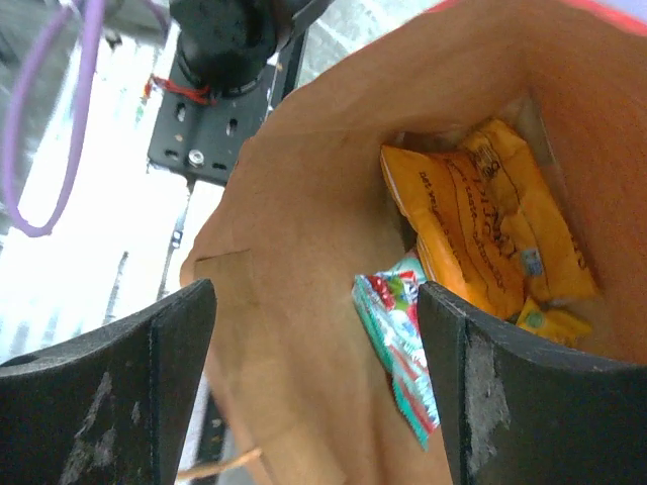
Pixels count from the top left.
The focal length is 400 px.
(1) How far do the arm's fingertips sit from the paper bag @ column 301, row 222? Reply in plain English.
Solution: Measured at the fingertips, my distance to the paper bag @ column 301, row 222 is 0.141 m.
(2) distance from fingertips to the multicolour packet @ column 385, row 297? Reply in plain English.
Solution: Right now, the multicolour packet @ column 385, row 297 is 0.168 m from the gripper tips.
(3) How far must the jaws travel forward to reach the level of the small yellow packet @ column 553, row 323? Reply in plain English.
Solution: Moving straight along its axis, the tool tip reaches the level of the small yellow packet @ column 553, row 323 after 0.076 m.
(4) Estimate how far the small yellow packet @ column 553, row 323 sits to the left or right of the gripper tips. Reply in plain English.
Solution: The side-to-side move that centers the gripper on the small yellow packet @ column 553, row 323 is 0.191 m right.
